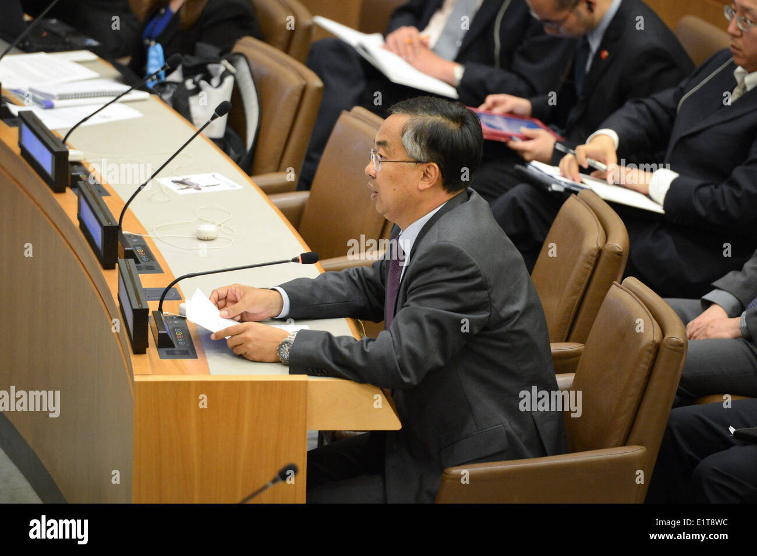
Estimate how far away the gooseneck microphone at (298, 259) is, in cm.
369.5
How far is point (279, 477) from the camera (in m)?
3.437
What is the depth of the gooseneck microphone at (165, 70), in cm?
537.5
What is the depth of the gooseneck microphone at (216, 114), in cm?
431.2
